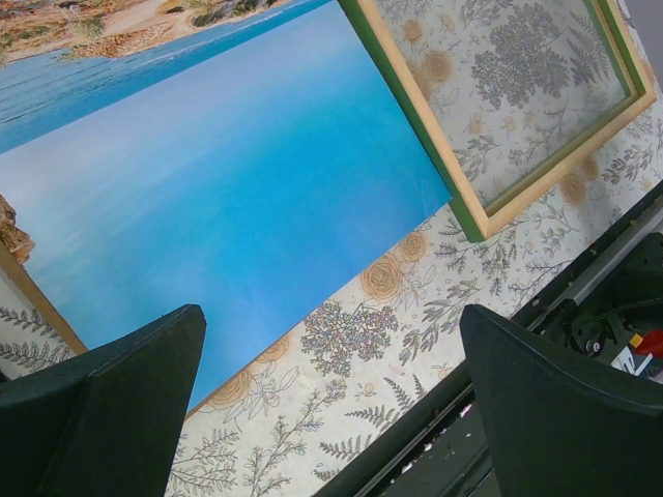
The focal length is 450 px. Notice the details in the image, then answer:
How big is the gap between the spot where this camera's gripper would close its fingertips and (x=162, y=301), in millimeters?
184

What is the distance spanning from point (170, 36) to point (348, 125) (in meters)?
0.14

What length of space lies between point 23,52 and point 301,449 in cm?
32.2

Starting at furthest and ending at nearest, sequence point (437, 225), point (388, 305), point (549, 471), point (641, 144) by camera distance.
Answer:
point (641, 144), point (437, 225), point (388, 305), point (549, 471)

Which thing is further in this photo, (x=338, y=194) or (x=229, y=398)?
(x=338, y=194)

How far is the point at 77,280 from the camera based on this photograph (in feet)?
0.90

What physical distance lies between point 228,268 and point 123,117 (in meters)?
0.12

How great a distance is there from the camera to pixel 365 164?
0.37m

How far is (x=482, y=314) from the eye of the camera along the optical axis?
130 mm

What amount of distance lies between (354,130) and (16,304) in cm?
26.3

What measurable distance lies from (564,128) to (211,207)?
0.39 m

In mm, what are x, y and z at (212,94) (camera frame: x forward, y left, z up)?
(322, 85, 110)

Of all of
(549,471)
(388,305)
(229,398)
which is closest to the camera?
(549,471)

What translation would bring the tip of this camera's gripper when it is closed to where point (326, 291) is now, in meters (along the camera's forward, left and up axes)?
(0.193, 0.004, -0.013)

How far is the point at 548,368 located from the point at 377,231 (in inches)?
11.00

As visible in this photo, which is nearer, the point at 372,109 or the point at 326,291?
the point at 326,291

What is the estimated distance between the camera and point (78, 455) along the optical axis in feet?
0.25

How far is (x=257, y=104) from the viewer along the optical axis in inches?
13.19

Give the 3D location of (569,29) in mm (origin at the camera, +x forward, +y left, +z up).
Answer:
(498, -271, 249)

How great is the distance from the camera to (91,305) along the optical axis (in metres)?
0.28

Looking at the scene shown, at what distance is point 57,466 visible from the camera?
0.233 feet

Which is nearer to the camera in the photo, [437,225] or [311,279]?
[311,279]

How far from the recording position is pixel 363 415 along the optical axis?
350mm

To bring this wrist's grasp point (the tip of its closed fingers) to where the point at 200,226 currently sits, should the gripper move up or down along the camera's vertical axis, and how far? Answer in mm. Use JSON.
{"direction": "up", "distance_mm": 36}

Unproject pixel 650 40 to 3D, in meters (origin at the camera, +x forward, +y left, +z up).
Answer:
(0.603, -0.441, 0.287)

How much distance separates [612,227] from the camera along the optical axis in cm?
49.9

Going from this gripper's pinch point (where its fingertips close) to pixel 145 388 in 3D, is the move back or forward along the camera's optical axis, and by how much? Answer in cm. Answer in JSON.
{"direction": "back", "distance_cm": 4.6}
